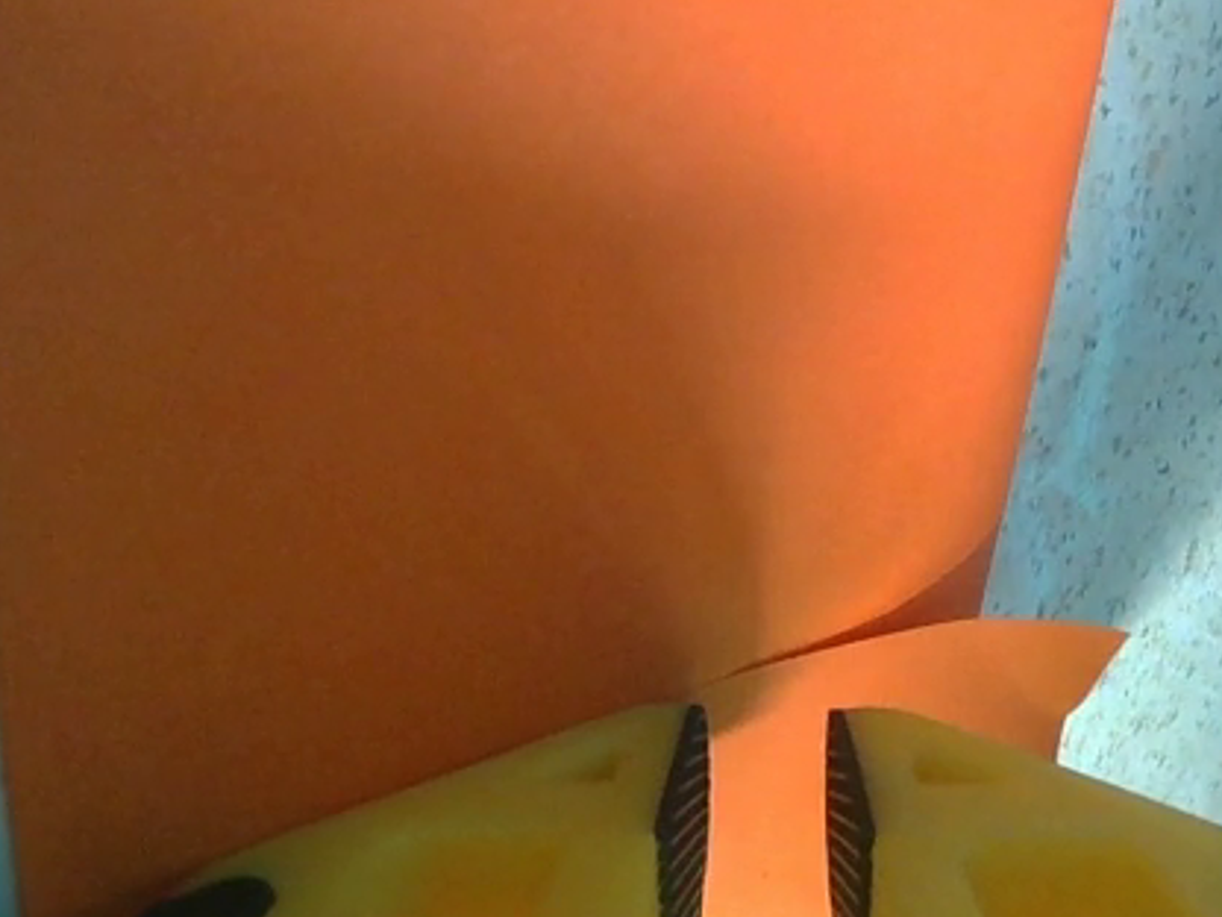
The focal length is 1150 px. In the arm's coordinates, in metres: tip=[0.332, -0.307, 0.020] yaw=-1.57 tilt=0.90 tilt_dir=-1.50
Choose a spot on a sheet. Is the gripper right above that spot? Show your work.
Sheet: at (544, 168)
Spot straight below the gripper: (693, 720)
Offset right in the picture ≈ -0.012 m
Offset up in the picture ≈ 0.051 m
Picture right, in the arm's axes = (cos(yaw), sin(yaw)) = (cos(-1.57), sin(-1.57)) = (0.001, -1.000)
Picture up, in the arm's axes = (-sin(yaw), cos(yaw)) = (1.000, 0.001)
Move = offset right × picture right + offset up × picture up = -0.012 × (0.001, -1.000) + 0.051 × (1.000, 0.001) = (0.051, 0.012) m
Target = tip + move = (0.332, -0.307) + (0.051, 0.012) = (0.383, -0.295) m
Length of the move = √(0.051² + 0.012²) = 0.052 m
Lined up (within 0.02 m)? 0.052 ≥ 0.02, so no
